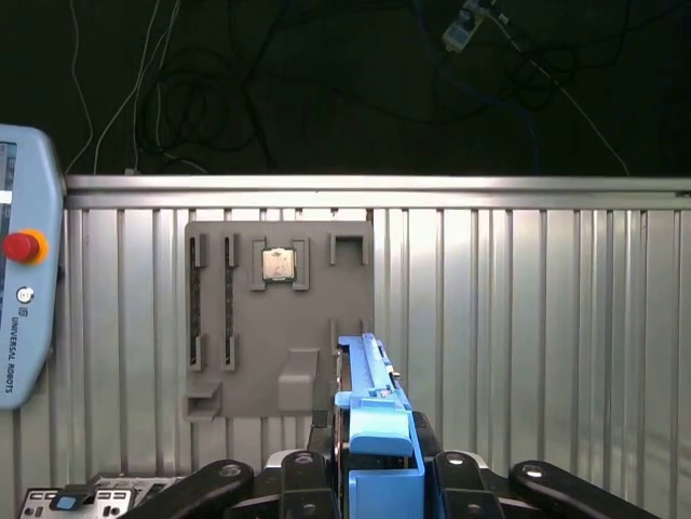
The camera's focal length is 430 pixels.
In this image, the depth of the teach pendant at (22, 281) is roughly 438 mm.
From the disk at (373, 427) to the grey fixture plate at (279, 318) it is 356 mm.
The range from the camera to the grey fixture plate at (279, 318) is 472 mm.
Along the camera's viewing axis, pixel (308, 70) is 1303 mm out.
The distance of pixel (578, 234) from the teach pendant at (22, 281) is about 610 mm.
